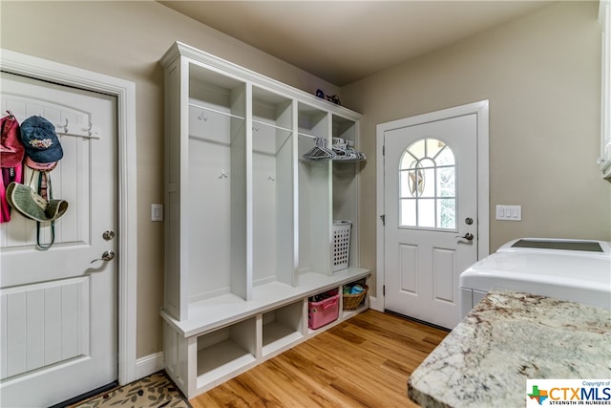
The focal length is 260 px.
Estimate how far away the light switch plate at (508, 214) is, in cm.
215.2
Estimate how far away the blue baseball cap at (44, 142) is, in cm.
151.6
